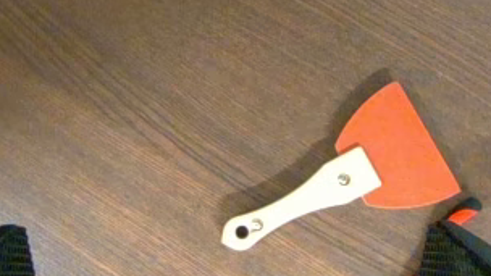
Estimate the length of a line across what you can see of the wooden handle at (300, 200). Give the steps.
True size: about 12.9 cm
Edges: (221, 240), (370, 165)
Size in the image = sqrt((370 - 221)^2 + (240 - 165)^2) = 167 px
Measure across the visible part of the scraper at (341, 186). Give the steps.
True size: about 17.8 cm
Edges: (234, 249), (429, 135)
Size in the image = sqrt((429 - 234)^2 + (249 - 135)^2) = 226 px
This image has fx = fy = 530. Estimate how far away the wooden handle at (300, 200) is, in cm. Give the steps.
Distance from the camera = focal length * true size / size in the image = 530 * 12.9 / 167 = 40.9 cm
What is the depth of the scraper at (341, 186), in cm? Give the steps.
Distance from the camera = focal length * true size / size in the image = 530 * 17.8 / 226 = 41.7 cm
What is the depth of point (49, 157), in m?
0.43
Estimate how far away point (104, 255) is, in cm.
41.6
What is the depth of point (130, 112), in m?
0.44
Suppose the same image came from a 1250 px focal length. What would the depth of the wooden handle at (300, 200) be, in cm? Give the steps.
Distance from the camera = focal length * true size / size in the image = 1250 * 12.9 / 167 = 96.6 cm
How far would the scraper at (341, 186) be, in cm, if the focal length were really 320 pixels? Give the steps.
Distance from the camera = focal length * true size / size in the image = 320 * 17.8 / 226 = 25.2 cm
